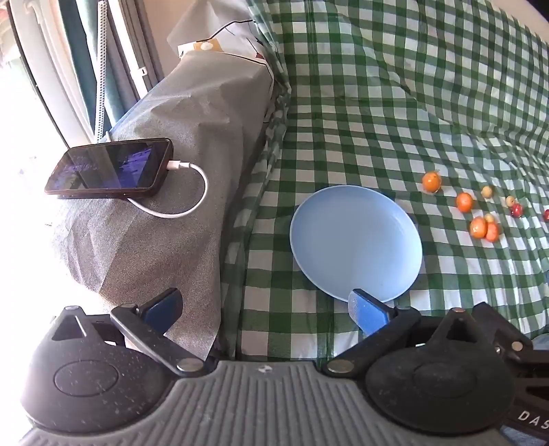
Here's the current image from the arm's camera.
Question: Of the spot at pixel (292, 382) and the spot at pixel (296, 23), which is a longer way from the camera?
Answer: spot at pixel (296, 23)

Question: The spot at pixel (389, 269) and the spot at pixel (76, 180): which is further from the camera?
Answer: spot at pixel (389, 269)

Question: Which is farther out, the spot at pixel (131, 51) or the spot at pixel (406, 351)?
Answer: spot at pixel (131, 51)

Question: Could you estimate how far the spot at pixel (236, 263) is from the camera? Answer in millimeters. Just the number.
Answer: 316

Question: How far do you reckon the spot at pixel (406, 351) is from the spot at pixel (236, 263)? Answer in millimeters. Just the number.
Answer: 268

